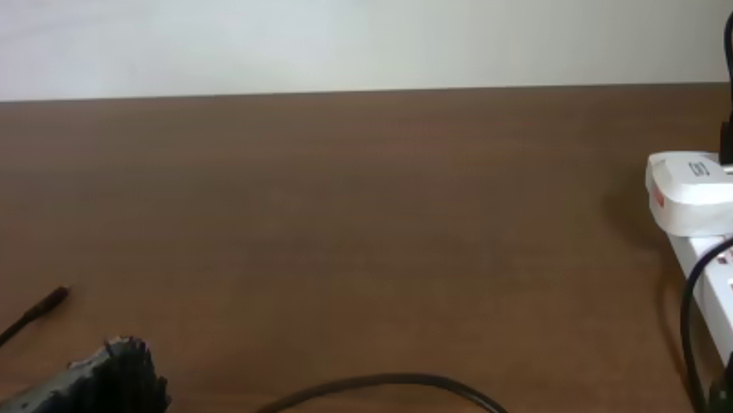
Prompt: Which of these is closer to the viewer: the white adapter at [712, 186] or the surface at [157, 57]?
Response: The closer one is the white adapter at [712, 186].

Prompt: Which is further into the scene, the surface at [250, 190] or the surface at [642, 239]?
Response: The surface at [250, 190] is more distant.

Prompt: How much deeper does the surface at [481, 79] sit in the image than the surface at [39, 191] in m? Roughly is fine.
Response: Around 0.08 metres, I think.

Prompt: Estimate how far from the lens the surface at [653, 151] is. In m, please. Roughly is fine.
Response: Somewhere near 0.47 metres.

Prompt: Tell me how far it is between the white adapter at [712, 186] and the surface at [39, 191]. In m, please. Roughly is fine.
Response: Somewhere around 0.51 metres.

